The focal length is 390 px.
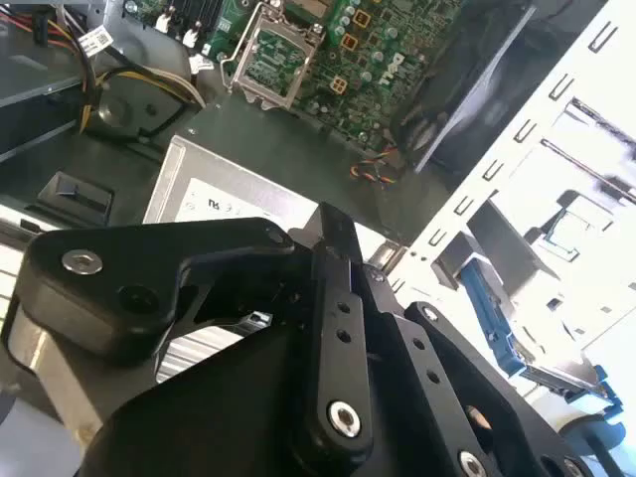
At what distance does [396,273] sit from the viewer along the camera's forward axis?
225mm

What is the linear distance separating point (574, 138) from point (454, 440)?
1.210ft

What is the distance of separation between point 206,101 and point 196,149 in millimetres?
157

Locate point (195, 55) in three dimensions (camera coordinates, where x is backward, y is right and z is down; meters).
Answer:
(-0.311, -0.097, -0.146)

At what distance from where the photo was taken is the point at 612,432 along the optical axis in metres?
1.948

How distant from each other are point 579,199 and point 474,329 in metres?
0.190

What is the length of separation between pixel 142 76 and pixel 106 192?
5.86 inches

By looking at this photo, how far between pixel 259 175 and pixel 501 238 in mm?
211

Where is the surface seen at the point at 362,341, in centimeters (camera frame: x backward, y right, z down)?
(-8.3, 0.9, 2.2)

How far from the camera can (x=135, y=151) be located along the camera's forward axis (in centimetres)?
36.3

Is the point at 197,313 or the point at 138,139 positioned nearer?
the point at 197,313

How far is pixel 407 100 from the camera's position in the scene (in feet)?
0.915

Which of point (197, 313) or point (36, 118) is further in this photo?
point (36, 118)

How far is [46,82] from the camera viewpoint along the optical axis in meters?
0.253

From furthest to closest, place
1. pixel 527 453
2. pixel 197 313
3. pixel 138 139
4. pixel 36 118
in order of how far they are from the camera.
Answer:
pixel 138 139
pixel 36 118
pixel 197 313
pixel 527 453

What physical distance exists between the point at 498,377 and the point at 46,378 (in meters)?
0.096

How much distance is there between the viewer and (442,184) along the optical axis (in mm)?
216

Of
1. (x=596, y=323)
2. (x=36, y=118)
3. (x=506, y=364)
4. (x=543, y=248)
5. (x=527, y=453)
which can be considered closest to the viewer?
(x=527, y=453)

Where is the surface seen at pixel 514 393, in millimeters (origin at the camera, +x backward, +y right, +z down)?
(-91, 46, 36)

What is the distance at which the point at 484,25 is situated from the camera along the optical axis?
21.4 cm

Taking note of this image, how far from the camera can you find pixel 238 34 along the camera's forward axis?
0.302m

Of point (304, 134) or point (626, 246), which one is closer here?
point (304, 134)

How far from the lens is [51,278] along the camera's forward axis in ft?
0.211
